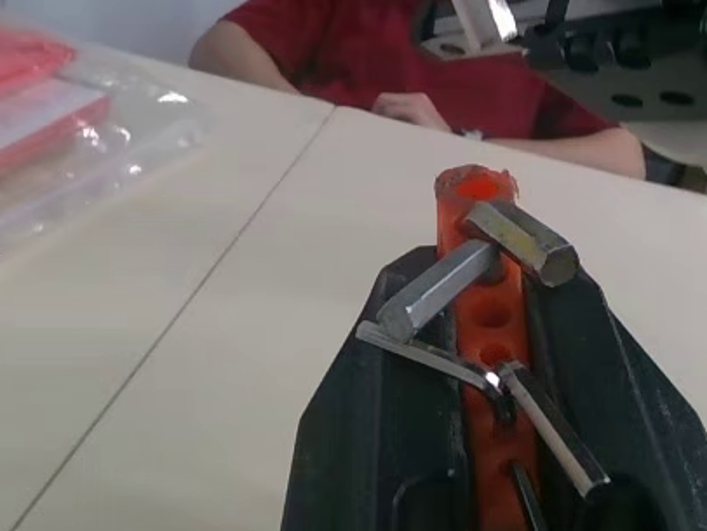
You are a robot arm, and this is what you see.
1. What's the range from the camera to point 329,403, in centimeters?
6.6
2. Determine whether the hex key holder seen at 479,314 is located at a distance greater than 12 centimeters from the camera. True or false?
false
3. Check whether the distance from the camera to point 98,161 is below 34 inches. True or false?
true
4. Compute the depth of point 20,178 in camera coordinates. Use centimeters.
39.2
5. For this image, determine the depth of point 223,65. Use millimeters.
893
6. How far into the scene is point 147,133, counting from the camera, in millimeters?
475
